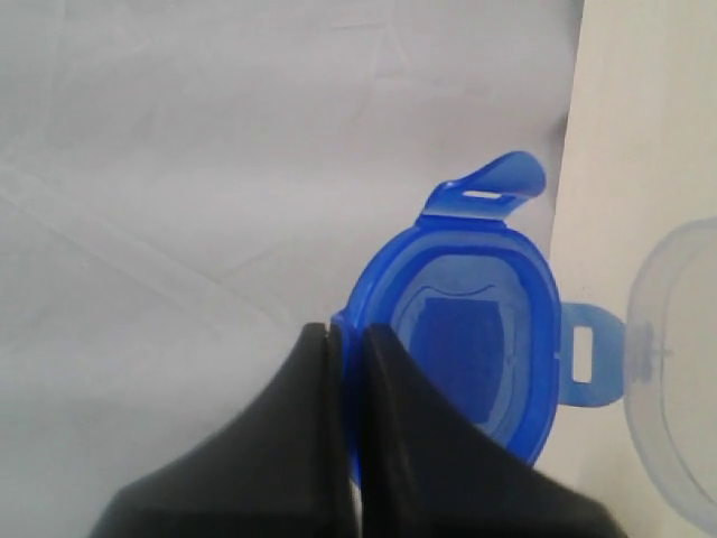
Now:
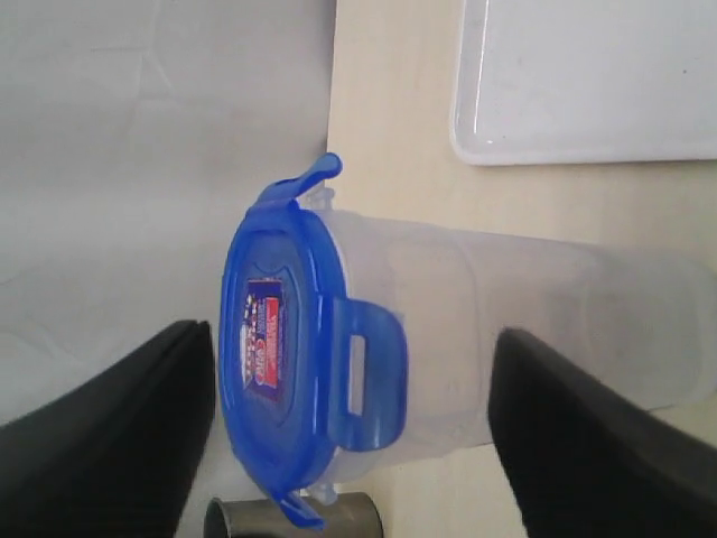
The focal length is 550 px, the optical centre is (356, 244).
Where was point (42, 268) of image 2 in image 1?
[279, 243]
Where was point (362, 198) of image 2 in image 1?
[611, 187]
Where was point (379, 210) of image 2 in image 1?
[637, 201]
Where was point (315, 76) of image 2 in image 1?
[557, 48]
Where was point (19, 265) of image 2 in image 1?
[261, 238]
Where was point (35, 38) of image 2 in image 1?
[286, 18]
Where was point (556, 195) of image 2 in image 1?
out of view
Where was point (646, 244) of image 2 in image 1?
out of view
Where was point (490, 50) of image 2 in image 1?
out of view
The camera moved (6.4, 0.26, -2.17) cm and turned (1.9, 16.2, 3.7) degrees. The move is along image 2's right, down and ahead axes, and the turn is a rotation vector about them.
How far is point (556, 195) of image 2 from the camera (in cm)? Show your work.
In image 1: out of view, so can't triangulate
Depth by eye ~ 30.2 cm
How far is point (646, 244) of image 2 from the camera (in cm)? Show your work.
In image 1: out of view, so can't triangulate
Depth by eye ~ 25.3 cm
